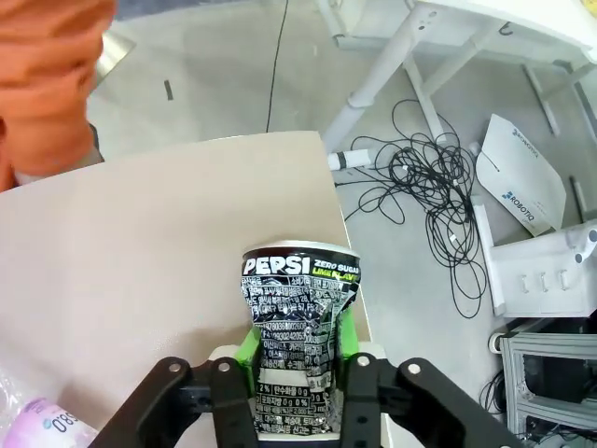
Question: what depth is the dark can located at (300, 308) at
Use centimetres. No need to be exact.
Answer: Its depth is about 12 cm.

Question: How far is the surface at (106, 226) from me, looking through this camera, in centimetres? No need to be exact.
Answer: The camera is 16 cm from the surface at (106, 226).

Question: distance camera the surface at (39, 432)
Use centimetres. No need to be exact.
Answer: It's about 9 cm away.

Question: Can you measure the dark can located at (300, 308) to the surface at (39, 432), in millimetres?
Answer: I'd say 128 mm.

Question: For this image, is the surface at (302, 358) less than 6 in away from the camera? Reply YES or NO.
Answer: YES

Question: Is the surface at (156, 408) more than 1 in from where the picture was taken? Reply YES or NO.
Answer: YES

